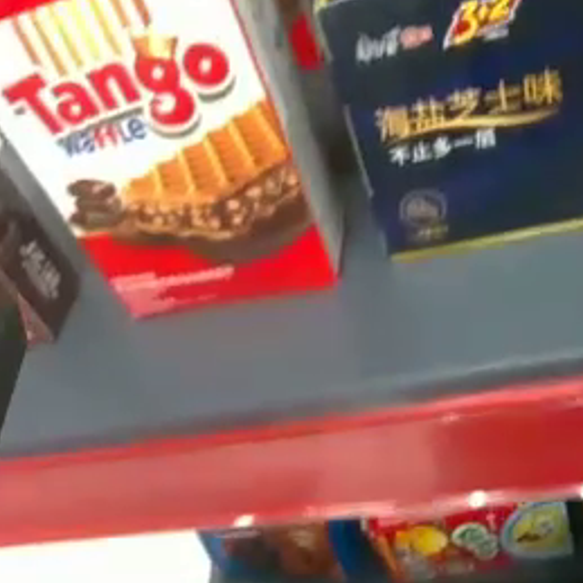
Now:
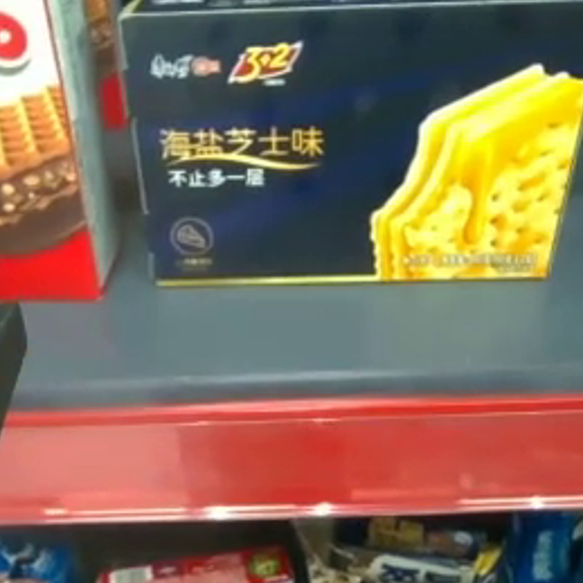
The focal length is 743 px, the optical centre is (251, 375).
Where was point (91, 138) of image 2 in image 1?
[303, 135]
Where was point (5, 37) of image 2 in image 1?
[207, 65]
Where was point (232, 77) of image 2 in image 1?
[448, 40]
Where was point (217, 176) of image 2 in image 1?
[442, 146]
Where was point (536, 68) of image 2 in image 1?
out of view
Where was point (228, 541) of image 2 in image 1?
hidden
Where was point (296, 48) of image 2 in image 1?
out of view
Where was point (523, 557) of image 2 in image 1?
out of view
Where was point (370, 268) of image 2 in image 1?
out of view
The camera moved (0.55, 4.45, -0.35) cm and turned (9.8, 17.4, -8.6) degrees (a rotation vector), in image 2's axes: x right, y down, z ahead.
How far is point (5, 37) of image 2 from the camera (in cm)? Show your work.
Same point in image 1: (207, 65)
Lens distortion: small
Corrected for the turn = (207, 65) rotated by (-9.8, -17.4, 8.6) degrees = (18, 173)
Disparity in y = 173 - 37 = 136 px
Pixels from centre = 173 - 375 = -202 px
Depth = (focal length · move down - pixels from centre · move ahead) / disparity = (743 · 4.45 - (-202) · (-0.35)) / 136 = (3306.35 - 70.7) / 136 = 3235.65 / 136 = 23.8 cm
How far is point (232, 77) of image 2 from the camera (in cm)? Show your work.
Same point in image 1: (448, 40)
Lens distortion: small
Corrected for the turn = (448, 40) rotated by (-9.8, -17.4, 8.6) degrees = (248, 207)
Disparity in y = 207 - 77 = 130 px
Pixels from centre = 207 - 375 = -168 px
Depth = (focal length · move down - pixels from centre · move ahead) / disparity = (743 · 4.45 - (-168) · (-0.35)) / 130 = (3306.35 - 58.8) / 130 = 3247.55 / 130 = 25.0 cm
